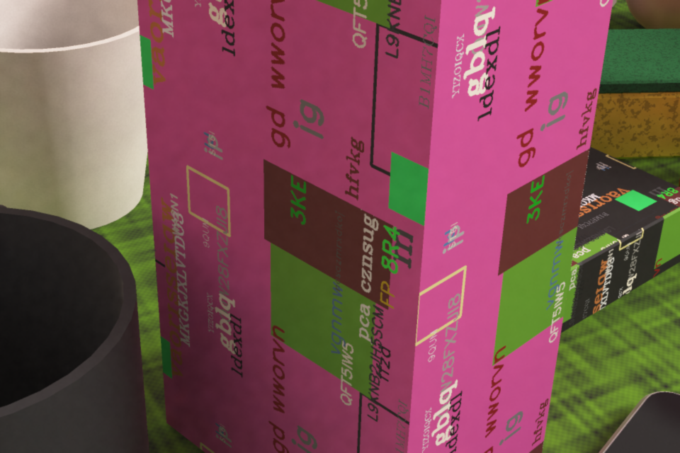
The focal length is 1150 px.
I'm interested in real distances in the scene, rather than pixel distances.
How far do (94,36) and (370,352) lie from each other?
0.26 m

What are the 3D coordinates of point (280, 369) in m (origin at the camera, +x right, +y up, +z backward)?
(-0.016, -0.038, -0.305)

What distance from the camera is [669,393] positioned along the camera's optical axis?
0.37 metres

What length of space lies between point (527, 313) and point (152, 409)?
0.14 metres

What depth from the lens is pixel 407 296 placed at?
0.26 metres

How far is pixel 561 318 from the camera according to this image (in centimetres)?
31.2

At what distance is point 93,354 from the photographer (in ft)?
0.84

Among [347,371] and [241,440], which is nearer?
[347,371]

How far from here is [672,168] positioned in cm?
51.8

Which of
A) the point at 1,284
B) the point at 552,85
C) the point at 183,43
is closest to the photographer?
the point at 552,85

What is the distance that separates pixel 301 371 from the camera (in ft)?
0.98

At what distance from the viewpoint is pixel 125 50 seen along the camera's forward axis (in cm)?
42.1

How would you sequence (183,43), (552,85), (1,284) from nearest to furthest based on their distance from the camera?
(552,85)
(183,43)
(1,284)

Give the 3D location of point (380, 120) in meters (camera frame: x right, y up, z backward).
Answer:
(0.009, 0.022, -0.243)

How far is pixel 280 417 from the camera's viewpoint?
0.31 meters

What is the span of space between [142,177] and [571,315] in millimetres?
184

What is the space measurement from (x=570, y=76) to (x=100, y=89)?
0.696 ft

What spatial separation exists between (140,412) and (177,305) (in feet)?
0.17

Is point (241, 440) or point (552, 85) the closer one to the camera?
point (552, 85)

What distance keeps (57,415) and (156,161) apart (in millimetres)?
87

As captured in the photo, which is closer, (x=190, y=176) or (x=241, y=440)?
(x=190, y=176)

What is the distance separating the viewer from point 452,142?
240 mm

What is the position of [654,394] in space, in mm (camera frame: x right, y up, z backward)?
(101, -54, -369)
